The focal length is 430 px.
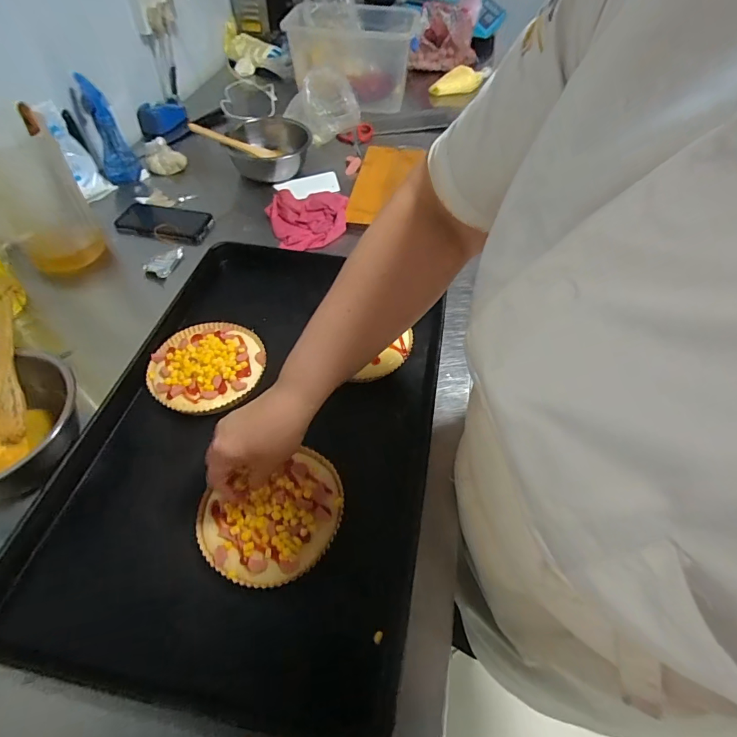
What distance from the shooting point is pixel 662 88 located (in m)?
0.170

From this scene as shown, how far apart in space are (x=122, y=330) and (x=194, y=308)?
9.39 inches

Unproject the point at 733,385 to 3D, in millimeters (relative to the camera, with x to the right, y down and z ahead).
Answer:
(125, 6, 148)

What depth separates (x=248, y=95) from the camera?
110.3 cm

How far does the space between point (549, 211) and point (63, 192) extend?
2.389 ft

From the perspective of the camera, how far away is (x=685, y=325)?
0.528ft

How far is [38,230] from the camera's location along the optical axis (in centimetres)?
64.0

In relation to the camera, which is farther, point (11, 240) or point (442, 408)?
point (11, 240)

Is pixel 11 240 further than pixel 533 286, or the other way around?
pixel 11 240

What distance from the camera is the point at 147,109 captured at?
986 millimetres

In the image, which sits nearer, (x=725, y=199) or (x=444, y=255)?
(x=725, y=199)

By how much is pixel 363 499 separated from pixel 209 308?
35.7 centimetres

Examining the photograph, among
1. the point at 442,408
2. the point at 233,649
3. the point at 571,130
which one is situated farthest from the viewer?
the point at 442,408

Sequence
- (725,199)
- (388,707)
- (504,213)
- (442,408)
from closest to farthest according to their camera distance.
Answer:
1. (725,199)
2. (504,213)
3. (388,707)
4. (442,408)

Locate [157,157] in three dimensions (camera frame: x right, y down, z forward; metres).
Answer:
(-0.432, -0.431, 0.880)

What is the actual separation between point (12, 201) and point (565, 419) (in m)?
0.766

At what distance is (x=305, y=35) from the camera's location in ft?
3.257

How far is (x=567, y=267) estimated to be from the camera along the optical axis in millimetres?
200

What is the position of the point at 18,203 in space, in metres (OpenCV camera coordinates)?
(-0.499, -0.235, 0.613)

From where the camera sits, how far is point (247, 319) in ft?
2.128

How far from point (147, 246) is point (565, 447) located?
790 mm

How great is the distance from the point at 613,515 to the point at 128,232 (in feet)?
2.764

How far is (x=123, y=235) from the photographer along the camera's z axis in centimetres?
75.6
